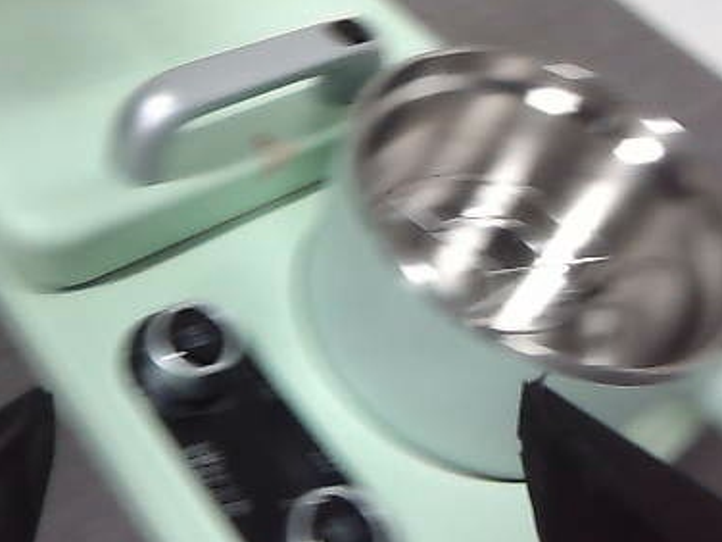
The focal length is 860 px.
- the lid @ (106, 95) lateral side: left
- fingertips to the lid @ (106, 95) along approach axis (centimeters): 26.0
